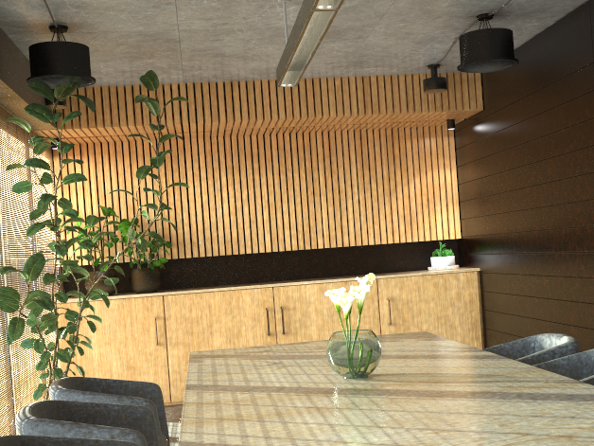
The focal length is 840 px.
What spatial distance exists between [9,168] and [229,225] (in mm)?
3269

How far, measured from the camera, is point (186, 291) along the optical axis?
9.47 m

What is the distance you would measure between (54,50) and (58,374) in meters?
2.74

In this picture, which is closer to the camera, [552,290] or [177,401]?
[552,290]

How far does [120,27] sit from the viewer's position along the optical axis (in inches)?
269

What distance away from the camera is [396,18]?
7.03m

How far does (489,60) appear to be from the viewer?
22.5ft

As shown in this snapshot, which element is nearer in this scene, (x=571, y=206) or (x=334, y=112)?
(x=571, y=206)

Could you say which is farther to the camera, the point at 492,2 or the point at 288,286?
the point at 288,286

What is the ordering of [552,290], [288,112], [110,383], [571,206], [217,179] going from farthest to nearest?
[217,179], [288,112], [552,290], [571,206], [110,383]

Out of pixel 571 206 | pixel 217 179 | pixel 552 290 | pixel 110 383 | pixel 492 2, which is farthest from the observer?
pixel 217 179

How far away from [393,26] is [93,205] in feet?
14.7

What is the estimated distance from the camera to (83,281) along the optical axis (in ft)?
33.3

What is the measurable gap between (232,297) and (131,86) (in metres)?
2.55

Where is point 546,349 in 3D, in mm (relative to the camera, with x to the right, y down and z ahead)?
(1569, 797, 5190)

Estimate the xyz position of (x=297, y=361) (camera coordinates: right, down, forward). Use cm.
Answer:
(0, 87, 526)

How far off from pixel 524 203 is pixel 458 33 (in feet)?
6.17

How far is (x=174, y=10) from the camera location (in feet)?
21.2

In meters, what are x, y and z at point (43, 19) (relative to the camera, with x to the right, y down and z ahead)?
(-1.90, -1.53, 6.47)

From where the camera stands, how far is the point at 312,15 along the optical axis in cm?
461

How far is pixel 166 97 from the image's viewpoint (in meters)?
9.03

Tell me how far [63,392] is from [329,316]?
5.10 m

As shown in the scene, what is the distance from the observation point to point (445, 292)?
9828 mm
